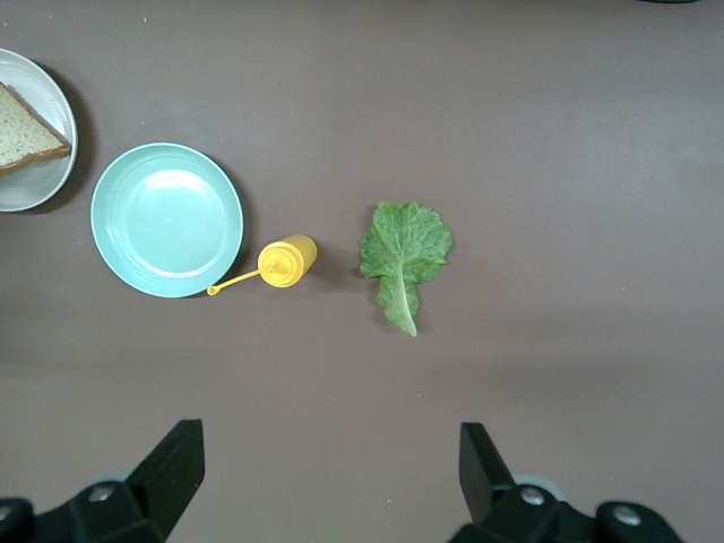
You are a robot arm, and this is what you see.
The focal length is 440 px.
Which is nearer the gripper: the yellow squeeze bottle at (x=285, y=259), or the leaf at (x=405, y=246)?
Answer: yellow squeeze bottle
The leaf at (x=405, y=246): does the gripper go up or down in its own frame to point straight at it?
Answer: up
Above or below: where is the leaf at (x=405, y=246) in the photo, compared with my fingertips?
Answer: above
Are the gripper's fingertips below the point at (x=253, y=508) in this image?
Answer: no
